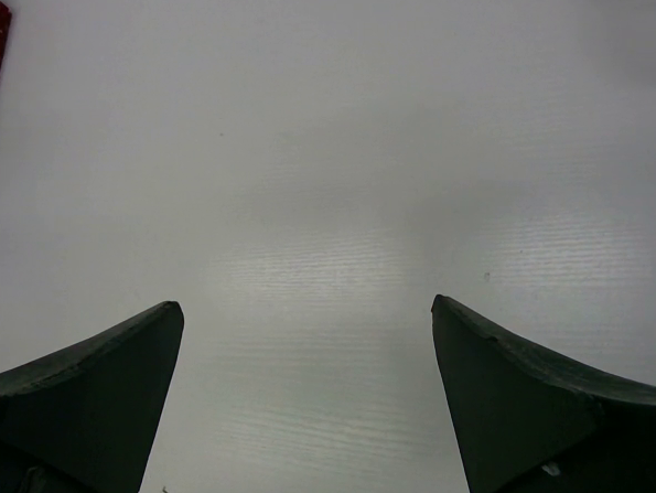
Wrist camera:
- How far does the spot at [348, 384] lie from the point of view of this shot (centimetres)?
- approximately 28.9 cm
- i need the depth for the spot at [326, 32]
[centimetres]
- approximately 33.5 cm
- Depth of the spot at [347, 324] from the viewer (centimetres)?
- approximately 29.5 cm
- Which of the two, the spot at [334, 90] or the spot at [493, 250], is further from the camera?
- the spot at [334, 90]
- Report the depth value at the spot at [628, 99]. [centimetres]
- approximately 25.9 cm
- distance camera the spot at [197, 458]
[centimetres]
- approximately 32.0 cm
